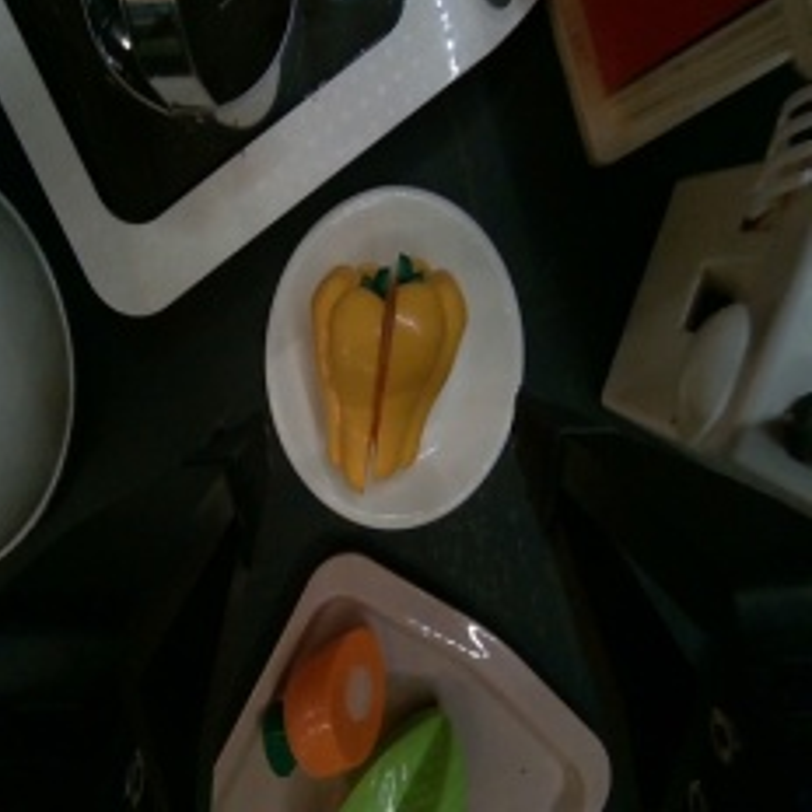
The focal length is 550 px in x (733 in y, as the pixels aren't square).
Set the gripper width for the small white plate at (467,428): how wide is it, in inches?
3.9 in

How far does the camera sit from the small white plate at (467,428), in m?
0.222 m

